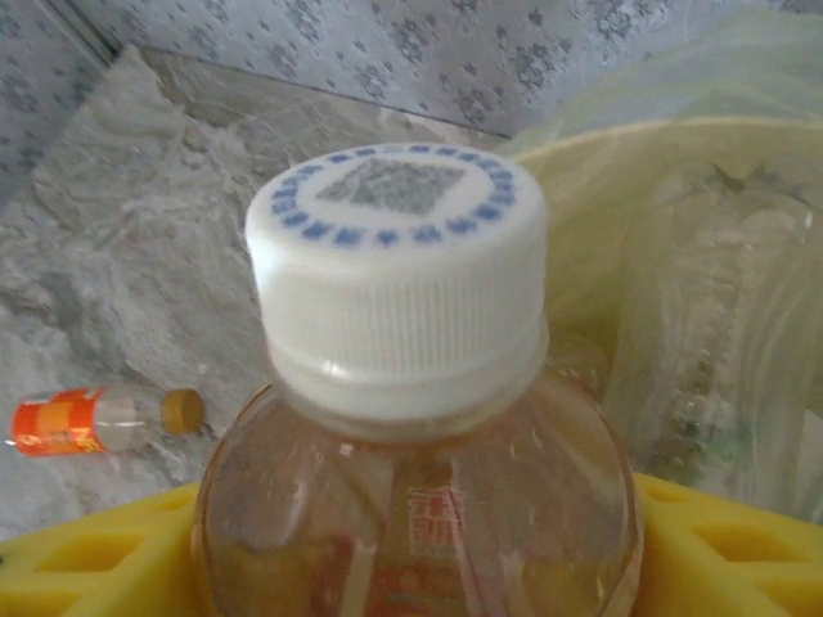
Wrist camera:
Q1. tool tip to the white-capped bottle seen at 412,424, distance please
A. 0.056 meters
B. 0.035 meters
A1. B. 0.035 meters

